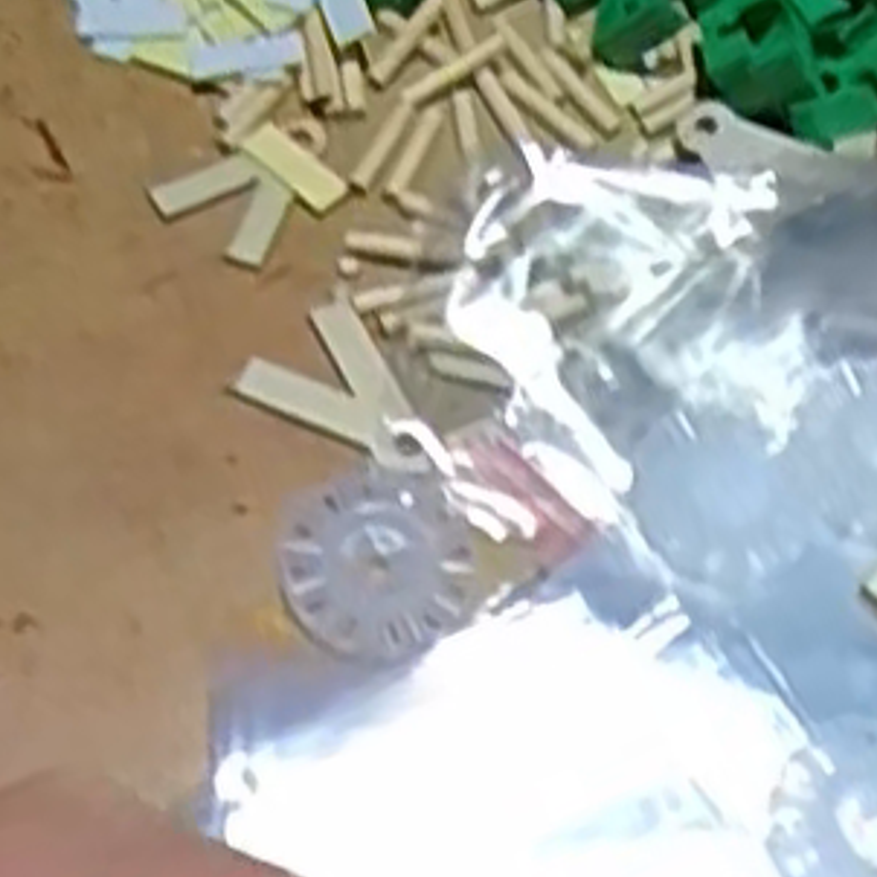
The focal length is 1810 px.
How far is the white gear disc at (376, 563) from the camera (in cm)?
36.5
